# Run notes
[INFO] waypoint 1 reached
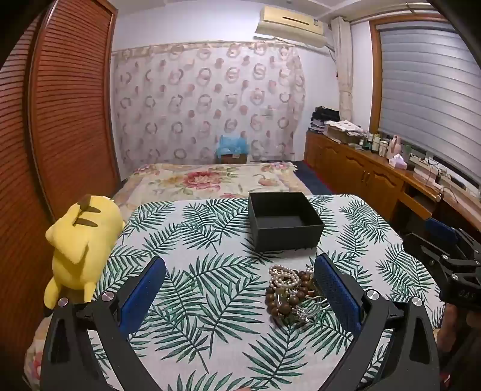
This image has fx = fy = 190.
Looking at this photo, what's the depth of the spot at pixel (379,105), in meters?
1.37 m

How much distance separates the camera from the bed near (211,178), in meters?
1.30 m

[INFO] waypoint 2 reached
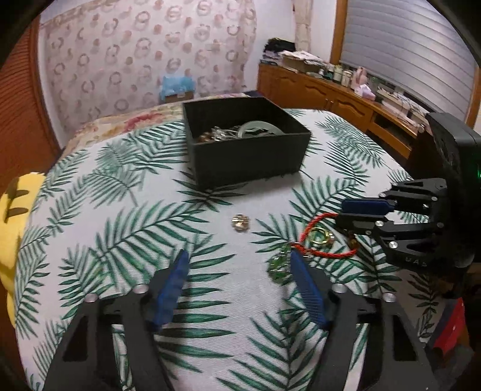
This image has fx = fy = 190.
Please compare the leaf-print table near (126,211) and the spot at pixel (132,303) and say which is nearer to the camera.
the spot at pixel (132,303)

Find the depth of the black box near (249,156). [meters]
0.18 m

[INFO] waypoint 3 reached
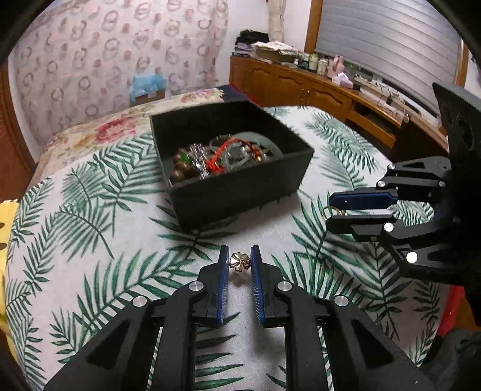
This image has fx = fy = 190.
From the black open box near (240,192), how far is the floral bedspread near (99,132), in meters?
1.12 m

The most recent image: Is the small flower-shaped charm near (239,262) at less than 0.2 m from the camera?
yes

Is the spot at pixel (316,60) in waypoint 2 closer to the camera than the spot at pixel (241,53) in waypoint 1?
yes

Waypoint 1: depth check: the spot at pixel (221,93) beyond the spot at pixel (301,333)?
yes

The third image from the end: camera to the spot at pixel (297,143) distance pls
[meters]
2.28 m

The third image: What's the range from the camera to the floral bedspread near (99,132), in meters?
0.78 m

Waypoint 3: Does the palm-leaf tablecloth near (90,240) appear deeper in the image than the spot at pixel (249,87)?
no

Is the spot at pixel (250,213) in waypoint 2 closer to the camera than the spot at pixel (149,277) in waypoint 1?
no

